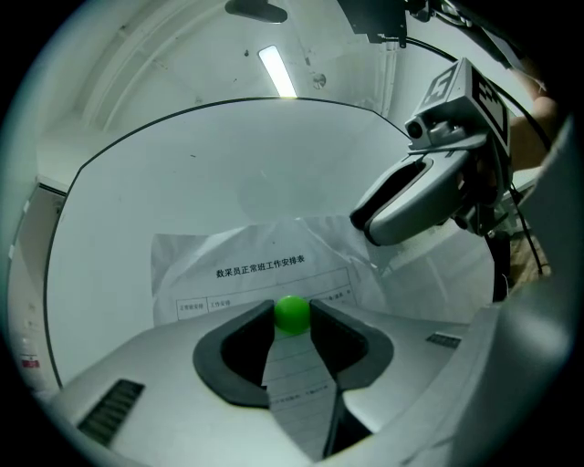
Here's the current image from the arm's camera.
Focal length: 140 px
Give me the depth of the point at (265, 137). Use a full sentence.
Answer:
Along the camera's viewing axis, the point at (265, 137) is 20.4 cm out.
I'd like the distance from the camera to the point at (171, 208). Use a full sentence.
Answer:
The camera's distance to the point at (171, 208) comes out to 12.4 cm.
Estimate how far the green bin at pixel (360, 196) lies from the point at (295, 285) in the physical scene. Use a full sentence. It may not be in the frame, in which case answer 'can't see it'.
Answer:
can't see it
